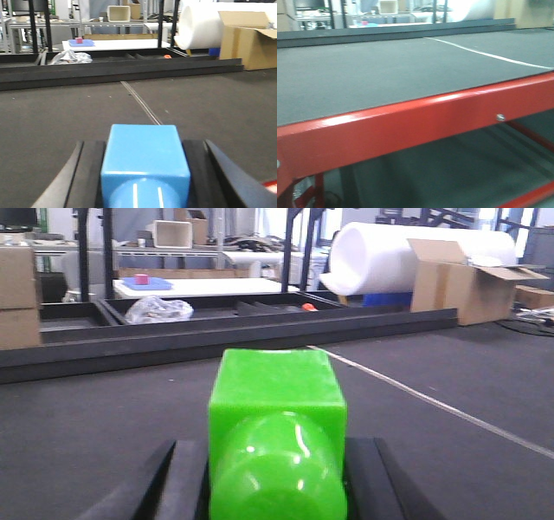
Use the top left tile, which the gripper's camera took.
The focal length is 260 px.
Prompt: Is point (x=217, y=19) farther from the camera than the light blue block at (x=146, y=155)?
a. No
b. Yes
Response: b

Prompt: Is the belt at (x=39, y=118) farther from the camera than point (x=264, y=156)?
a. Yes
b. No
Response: a

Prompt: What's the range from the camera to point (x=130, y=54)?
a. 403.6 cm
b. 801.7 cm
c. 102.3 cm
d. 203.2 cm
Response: d

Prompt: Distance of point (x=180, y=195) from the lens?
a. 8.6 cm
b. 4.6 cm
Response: a

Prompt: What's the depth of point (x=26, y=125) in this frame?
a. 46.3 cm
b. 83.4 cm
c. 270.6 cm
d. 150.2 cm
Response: b

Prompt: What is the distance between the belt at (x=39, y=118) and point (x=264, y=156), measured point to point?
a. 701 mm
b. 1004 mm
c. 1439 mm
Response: a

